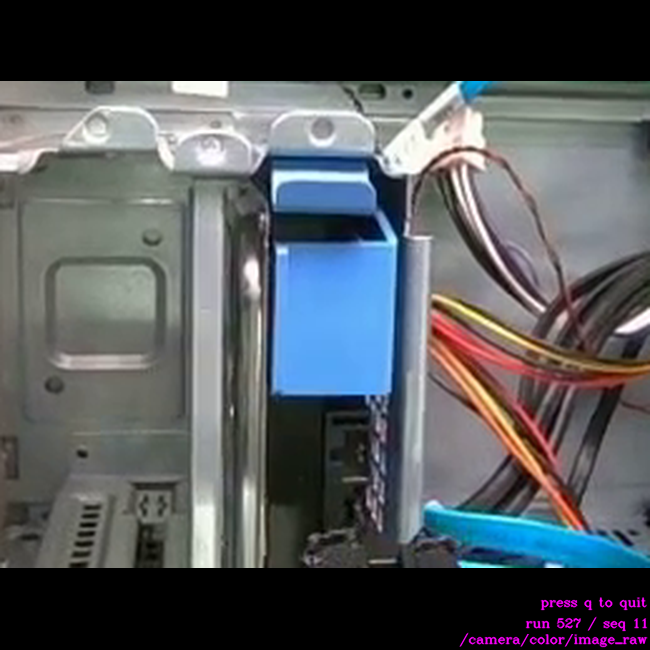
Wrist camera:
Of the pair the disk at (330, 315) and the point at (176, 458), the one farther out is the point at (176, 458).
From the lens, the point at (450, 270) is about 320 mm away.
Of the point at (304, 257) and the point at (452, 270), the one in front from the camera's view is the point at (304, 257).
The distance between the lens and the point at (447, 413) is 332 mm.
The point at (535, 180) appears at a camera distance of 321 mm.
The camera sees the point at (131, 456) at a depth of 326 mm.
